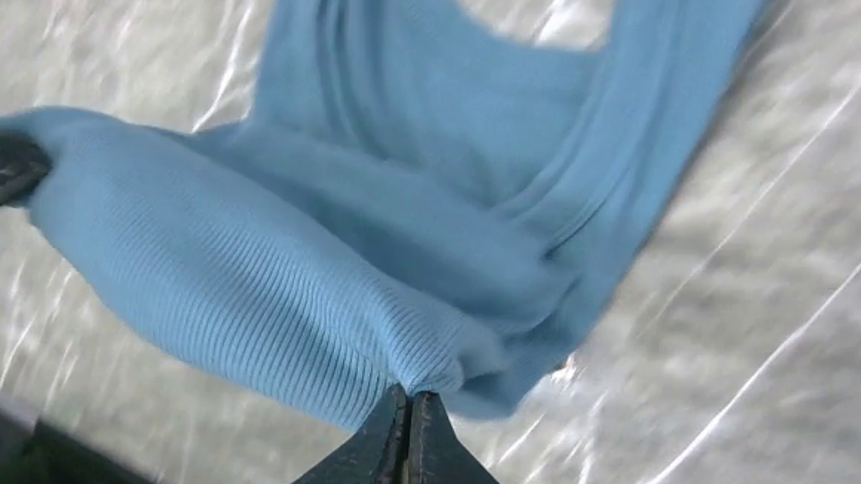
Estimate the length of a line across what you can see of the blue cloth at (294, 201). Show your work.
Physical size ≈ 22.3 cm
Edges: (24, 201), (667, 201)
Size in the image = 667 - 24 = 643 px
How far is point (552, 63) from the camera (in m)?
0.227
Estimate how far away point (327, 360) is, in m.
0.157
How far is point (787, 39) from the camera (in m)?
0.196
